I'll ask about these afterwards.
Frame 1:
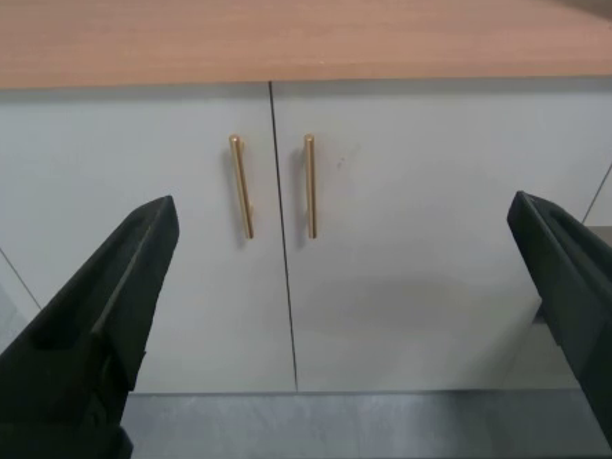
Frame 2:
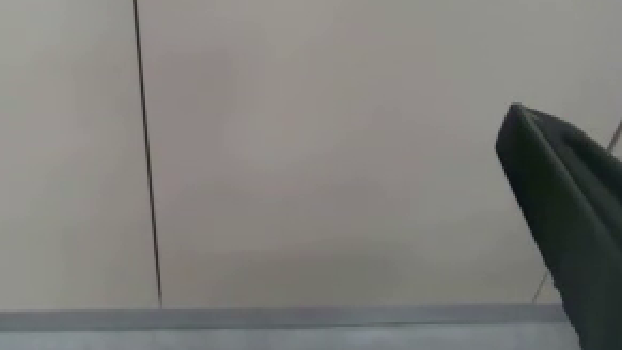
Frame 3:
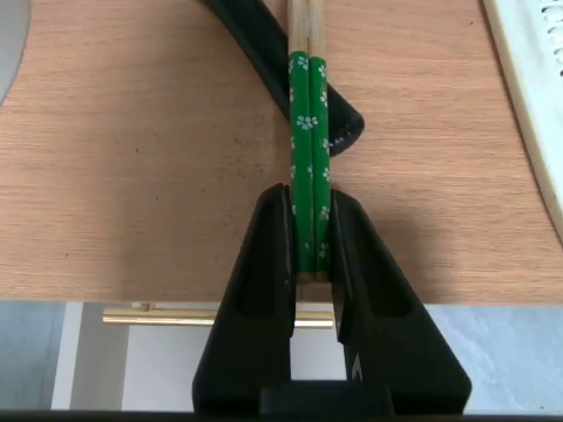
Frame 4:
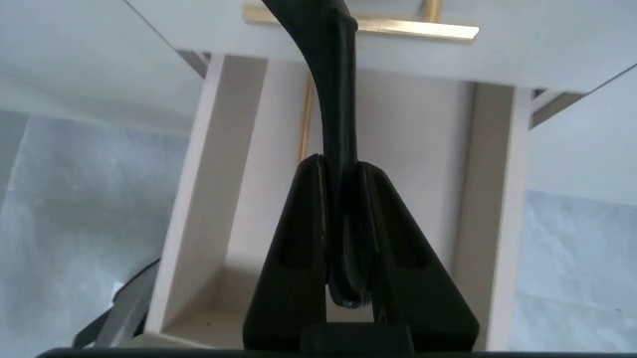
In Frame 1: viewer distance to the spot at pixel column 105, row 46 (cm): 43.4
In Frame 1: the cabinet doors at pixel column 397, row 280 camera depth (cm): 62.8
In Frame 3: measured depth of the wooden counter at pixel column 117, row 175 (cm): 13.3
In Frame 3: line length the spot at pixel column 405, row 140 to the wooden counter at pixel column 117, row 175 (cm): 10.2
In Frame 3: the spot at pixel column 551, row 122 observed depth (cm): 13.4
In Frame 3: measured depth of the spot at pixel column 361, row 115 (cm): 13.9
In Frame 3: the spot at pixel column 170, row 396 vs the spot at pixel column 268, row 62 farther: spot at pixel column 170, row 396
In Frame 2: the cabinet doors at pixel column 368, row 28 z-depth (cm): 50.3
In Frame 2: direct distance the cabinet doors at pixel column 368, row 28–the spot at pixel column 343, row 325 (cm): 42.2
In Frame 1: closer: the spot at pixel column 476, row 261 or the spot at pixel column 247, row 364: spot at pixel column 476, row 261
